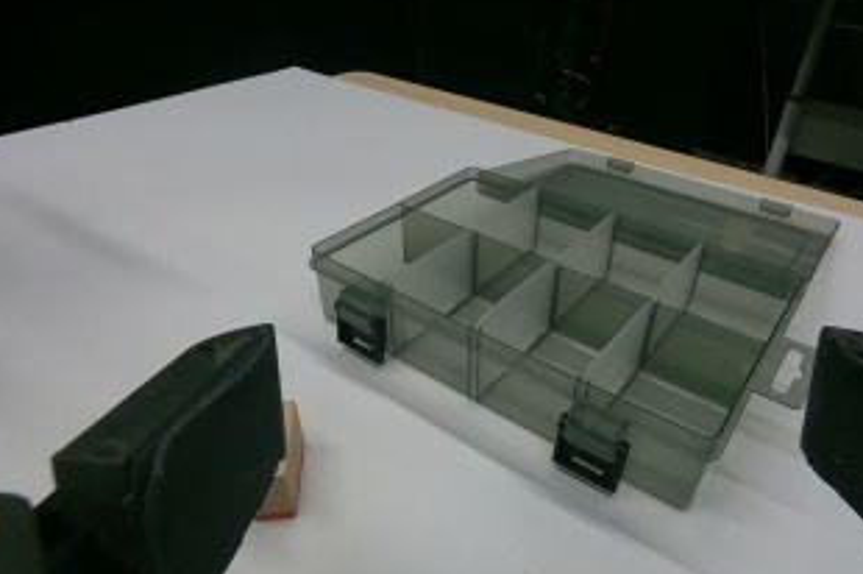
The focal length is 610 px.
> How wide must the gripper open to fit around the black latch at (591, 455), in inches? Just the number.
1.0
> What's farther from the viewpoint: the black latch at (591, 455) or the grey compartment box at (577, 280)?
grey compartment box
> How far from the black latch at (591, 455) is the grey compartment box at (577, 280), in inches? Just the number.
3.4
